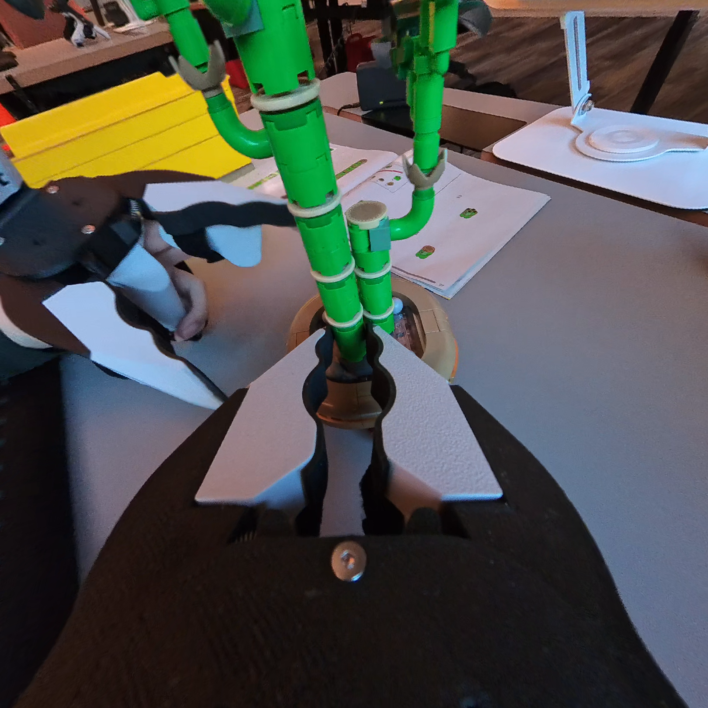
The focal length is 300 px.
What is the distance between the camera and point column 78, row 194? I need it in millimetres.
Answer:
Looks like 163 mm.
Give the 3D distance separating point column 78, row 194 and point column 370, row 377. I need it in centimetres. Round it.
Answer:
About 19 cm apart.
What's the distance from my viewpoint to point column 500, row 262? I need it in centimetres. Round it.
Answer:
That's 26 cm.
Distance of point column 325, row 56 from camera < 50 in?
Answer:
no
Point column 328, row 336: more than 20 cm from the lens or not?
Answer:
no
